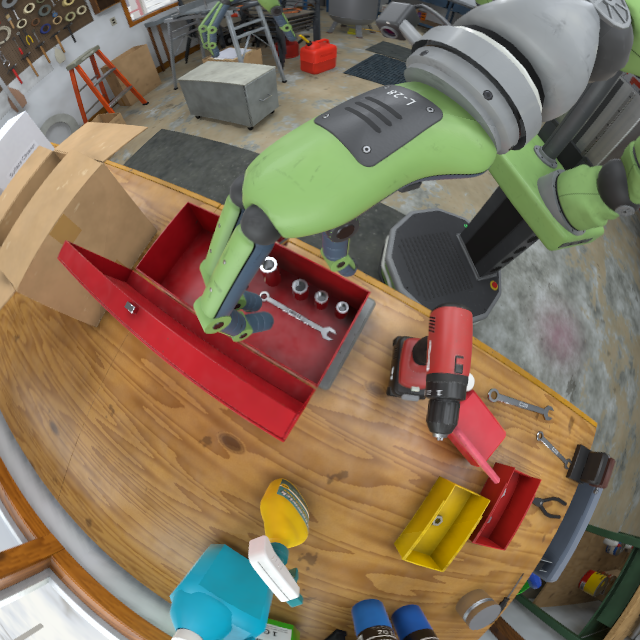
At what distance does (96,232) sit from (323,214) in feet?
1.997

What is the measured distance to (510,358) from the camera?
134.1 cm

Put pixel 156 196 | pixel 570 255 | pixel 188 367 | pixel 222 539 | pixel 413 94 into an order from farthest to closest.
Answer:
pixel 570 255 > pixel 156 196 > pixel 222 539 > pixel 188 367 > pixel 413 94

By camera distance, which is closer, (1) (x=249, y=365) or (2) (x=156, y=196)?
(1) (x=249, y=365)

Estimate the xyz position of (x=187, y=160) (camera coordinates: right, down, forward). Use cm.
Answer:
(-98.2, -118.2, 167.8)

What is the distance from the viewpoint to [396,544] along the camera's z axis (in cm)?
43.3

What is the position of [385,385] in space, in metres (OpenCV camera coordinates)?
(0.131, 0.131, 0.540)

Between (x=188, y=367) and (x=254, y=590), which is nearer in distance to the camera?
(x=188, y=367)

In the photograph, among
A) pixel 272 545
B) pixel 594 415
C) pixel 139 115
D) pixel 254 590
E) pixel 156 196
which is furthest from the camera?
pixel 139 115

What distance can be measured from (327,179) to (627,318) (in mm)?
3146

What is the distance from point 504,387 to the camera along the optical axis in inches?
21.23

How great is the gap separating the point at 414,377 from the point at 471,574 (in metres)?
0.562

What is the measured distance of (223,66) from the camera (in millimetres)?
1436

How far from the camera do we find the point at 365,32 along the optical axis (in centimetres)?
262.5

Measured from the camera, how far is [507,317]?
1.407 meters

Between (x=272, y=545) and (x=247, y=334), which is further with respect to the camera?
(x=272, y=545)

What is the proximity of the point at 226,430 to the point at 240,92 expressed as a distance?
2012mm

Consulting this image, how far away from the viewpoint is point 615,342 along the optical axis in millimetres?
1382

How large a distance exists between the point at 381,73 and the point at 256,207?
334.6 centimetres

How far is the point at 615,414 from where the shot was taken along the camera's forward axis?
122.3 cm

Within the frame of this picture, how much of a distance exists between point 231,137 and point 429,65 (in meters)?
2.246

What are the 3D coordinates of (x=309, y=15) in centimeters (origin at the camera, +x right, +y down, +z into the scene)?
(-10.8, -314.1, 164.1)

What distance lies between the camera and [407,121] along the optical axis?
7.7 cm
